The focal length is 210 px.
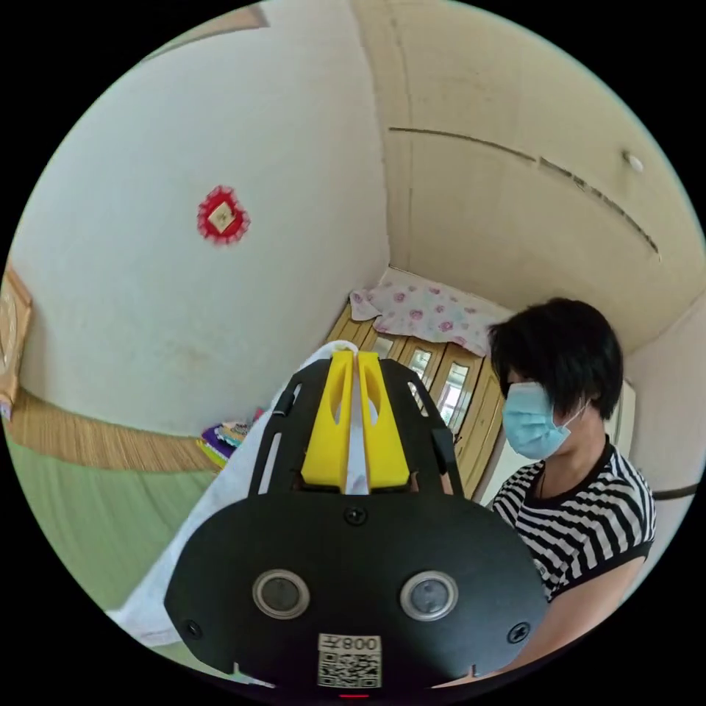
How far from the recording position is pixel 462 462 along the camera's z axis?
147.4 centimetres

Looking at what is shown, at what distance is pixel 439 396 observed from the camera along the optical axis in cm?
172.4
